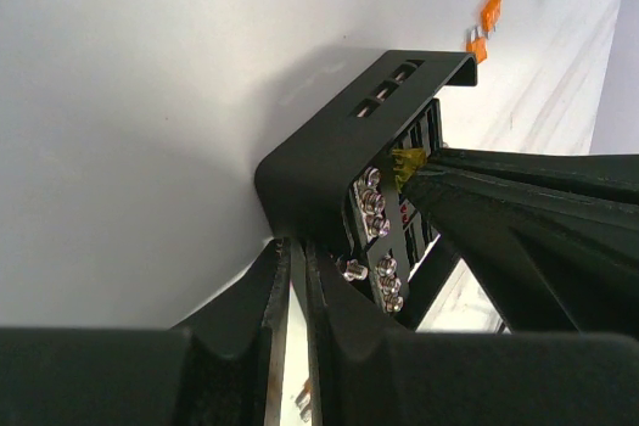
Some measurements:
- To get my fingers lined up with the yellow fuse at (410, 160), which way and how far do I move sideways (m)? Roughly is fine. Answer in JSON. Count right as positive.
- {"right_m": 0.04}
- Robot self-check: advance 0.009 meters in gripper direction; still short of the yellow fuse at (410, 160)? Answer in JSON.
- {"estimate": true}
